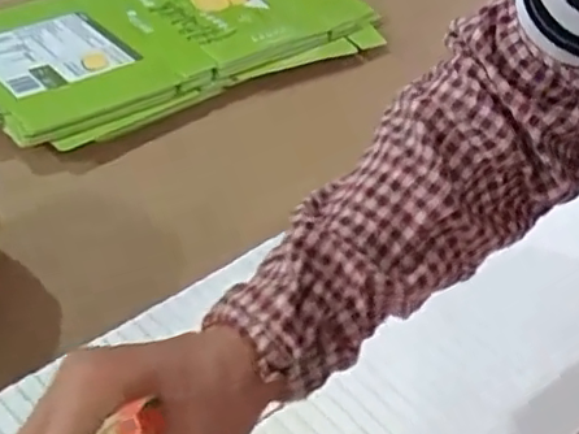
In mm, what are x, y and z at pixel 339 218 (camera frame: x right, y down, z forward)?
(26, 1, 379)

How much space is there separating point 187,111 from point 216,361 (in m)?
0.594

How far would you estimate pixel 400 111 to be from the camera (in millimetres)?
408

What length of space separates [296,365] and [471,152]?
141mm

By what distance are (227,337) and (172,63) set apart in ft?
1.999

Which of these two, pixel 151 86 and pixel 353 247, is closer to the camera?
pixel 353 247

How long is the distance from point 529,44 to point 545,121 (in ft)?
0.134

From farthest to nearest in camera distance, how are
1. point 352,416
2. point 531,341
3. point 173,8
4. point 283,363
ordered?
point 173,8 → point 531,341 → point 352,416 → point 283,363

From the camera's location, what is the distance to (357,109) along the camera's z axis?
1.995m

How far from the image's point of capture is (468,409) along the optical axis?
53.3 cm

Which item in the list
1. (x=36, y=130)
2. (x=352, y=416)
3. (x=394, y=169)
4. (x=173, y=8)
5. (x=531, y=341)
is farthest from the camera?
(x=173, y=8)

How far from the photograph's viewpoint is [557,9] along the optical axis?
34.3cm

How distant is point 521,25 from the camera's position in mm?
362

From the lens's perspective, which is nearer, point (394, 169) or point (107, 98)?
point (394, 169)

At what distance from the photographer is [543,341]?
58.5cm

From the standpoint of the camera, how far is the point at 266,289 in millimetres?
356

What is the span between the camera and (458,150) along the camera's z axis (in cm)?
38.3

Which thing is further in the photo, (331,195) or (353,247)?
(331,195)

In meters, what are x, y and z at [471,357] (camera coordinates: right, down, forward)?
(0.138, 0.106, 0.564)

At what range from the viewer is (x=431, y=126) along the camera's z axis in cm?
38.3

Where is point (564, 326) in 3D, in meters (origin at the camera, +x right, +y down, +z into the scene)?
(0.221, 0.089, 0.589)

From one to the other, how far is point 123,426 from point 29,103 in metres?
0.629

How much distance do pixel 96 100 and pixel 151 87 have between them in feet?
0.218
